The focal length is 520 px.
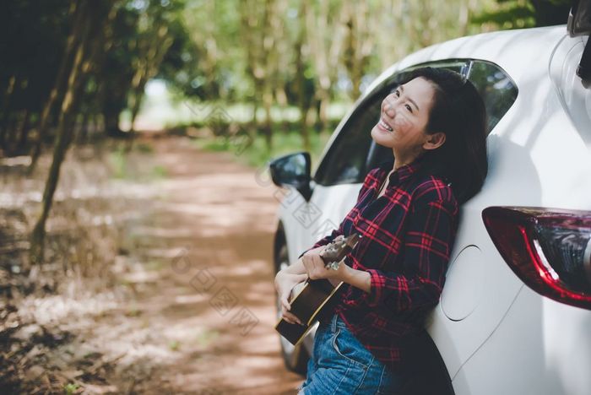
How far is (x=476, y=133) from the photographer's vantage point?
67.2 inches

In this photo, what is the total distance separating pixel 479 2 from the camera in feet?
55.2

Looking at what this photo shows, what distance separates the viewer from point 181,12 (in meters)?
23.6

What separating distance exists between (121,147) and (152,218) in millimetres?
16354

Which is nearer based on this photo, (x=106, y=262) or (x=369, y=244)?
(x=369, y=244)

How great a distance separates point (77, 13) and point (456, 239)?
240 inches

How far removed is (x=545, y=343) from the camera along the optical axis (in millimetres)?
1322

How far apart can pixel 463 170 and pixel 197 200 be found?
35.0 feet

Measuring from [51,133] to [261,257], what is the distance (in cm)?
1928

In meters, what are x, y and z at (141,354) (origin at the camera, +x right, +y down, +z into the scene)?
(-1.22, 1.24, 4.13)

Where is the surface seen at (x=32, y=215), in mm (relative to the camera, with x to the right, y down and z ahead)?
(-4042, 279, 8016)

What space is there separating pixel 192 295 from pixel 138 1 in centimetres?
1350

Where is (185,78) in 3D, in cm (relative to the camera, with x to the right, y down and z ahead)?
(-852, -923, 4031)

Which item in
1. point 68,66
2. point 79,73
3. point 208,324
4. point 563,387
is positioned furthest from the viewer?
point 68,66

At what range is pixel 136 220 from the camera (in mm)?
9281

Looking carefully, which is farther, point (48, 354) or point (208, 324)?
point (208, 324)

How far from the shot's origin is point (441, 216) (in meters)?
1.65

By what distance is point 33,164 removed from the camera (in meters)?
9.59

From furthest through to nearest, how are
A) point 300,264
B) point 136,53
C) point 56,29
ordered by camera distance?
point 136,53 → point 56,29 → point 300,264

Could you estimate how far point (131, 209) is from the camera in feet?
33.4

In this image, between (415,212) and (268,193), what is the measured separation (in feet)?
37.9

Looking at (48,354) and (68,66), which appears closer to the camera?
(48,354)

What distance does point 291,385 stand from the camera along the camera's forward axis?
378cm
